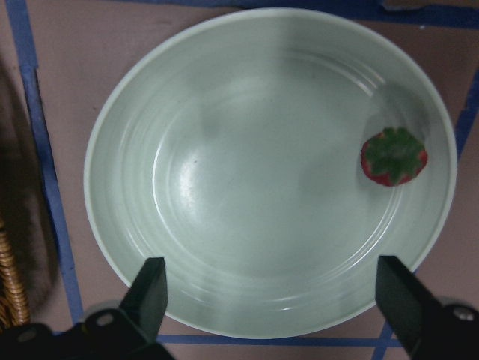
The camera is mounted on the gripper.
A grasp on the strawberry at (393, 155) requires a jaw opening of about 1.2 inches.
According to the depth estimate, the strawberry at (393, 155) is 7.1 inches from the camera.
